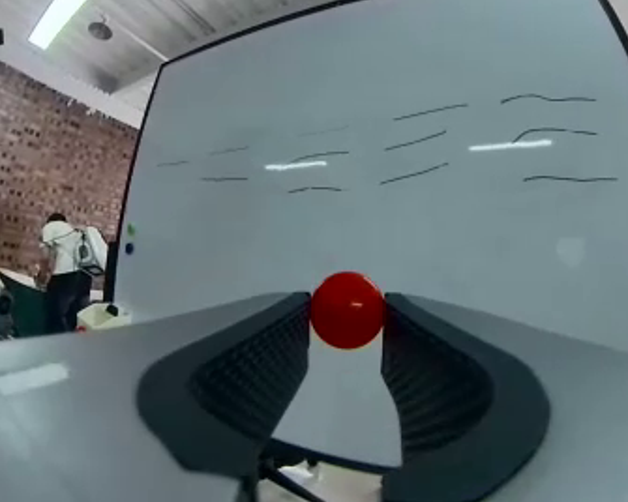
> What's the distance between the whiteboard near (418, 186) and the round red magnet near (349, 310)? Tell me briefly.
Just about 36.1 centimetres.
> Tell me whether the whiteboard near (418, 186) is closer to the camera than the spot at (252, 64). Reply YES or NO.
YES
> Please estimate how far the spot at (192, 259) lies from the spot at (462, 304). Tell me briefly.
roughly 52.9 centimetres
> Give an estimate of the distance between the spot at (182, 19) and the spot at (252, 64). Tell me briefly.
~214.3 centimetres
